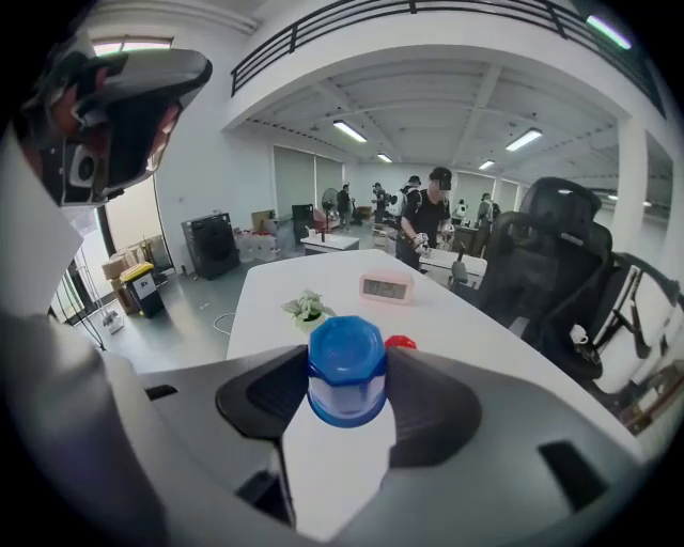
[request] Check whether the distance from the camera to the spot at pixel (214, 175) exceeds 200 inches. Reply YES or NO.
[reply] NO.
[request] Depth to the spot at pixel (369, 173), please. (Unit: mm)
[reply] 5235
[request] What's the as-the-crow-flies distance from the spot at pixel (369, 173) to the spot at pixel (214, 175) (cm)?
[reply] 476.4
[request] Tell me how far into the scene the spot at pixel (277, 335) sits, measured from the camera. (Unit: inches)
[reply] 11.7
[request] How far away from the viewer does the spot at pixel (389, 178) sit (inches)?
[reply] 198.3
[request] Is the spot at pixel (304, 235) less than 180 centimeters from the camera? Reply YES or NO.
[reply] NO.
